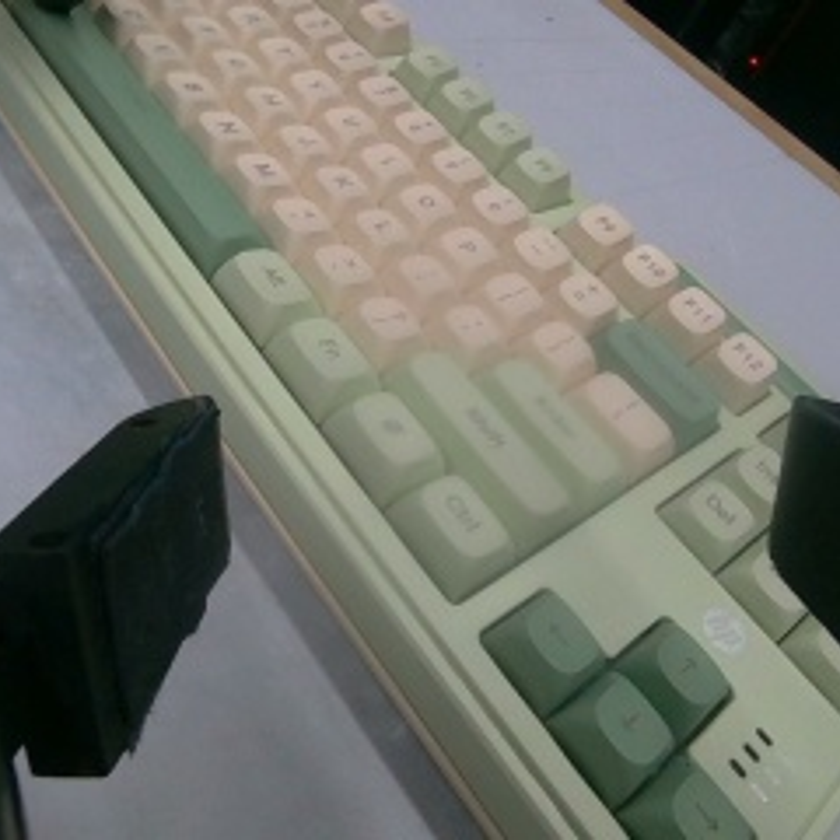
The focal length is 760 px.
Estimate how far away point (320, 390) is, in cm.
16.0
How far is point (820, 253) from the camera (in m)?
0.36
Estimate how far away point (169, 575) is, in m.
0.08
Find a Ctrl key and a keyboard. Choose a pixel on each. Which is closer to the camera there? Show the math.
Ctrl key: at (449, 526), depth ≈ 14.7 cm
Keyboard: at (498, 393), depth ≈ 17.6 cm
Compare the depths: 14.7 < 17.6
Answer: Ctrl key
